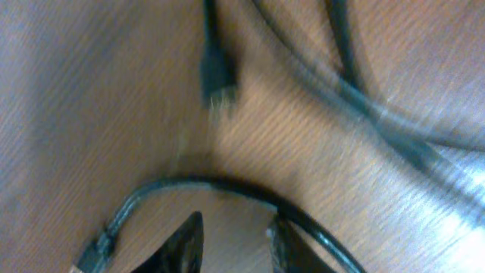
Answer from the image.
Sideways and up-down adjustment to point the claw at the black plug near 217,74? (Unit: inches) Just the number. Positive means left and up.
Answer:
(+0.4, +2.0)
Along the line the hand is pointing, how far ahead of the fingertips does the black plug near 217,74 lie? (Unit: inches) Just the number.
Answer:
1.4
